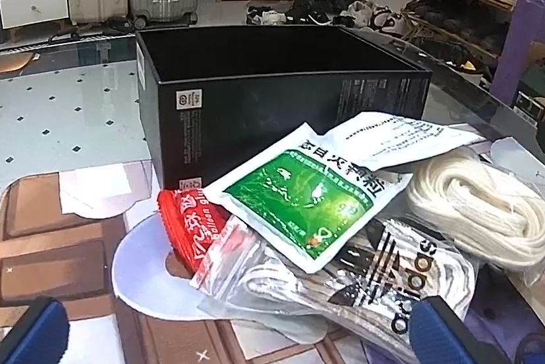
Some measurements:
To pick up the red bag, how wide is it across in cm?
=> 2.7 cm
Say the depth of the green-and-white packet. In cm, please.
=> 17.5 cm
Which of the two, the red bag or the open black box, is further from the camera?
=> the open black box
